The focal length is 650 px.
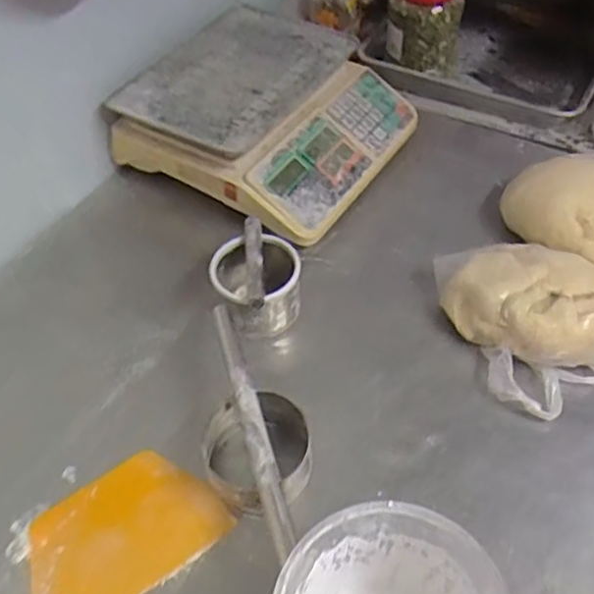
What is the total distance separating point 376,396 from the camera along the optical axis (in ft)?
2.534

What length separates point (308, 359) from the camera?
2.617 feet

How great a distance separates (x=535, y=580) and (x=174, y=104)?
2.594 feet

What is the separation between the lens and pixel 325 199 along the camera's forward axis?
0.926 m

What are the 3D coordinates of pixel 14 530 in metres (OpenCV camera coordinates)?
(-0.289, 0.239, 0.667)

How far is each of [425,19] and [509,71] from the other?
24.0 centimetres

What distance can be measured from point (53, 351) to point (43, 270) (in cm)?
15.0

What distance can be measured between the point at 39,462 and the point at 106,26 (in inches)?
33.40

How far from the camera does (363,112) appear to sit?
1025 millimetres

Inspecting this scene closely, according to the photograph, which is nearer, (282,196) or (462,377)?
(462,377)

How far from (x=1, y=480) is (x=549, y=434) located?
60.5 centimetres

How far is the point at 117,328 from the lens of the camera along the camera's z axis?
855mm

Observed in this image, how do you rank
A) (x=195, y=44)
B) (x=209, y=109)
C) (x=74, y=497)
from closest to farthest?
(x=74, y=497) → (x=209, y=109) → (x=195, y=44)

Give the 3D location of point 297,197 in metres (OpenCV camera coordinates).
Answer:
(0.000, -0.138, 0.902)

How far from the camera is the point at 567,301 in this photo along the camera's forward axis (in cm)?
75.1

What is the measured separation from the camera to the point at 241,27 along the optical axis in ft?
3.703

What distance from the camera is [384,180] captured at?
3.250 feet

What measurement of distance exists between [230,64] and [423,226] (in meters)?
0.408

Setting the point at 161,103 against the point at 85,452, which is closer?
the point at 85,452

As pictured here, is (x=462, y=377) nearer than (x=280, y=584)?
No

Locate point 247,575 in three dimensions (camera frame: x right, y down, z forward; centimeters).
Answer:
(-4.7, 26.8, 62.2)

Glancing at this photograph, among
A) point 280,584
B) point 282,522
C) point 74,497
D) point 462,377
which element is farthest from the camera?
point 462,377

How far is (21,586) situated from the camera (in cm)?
62.5
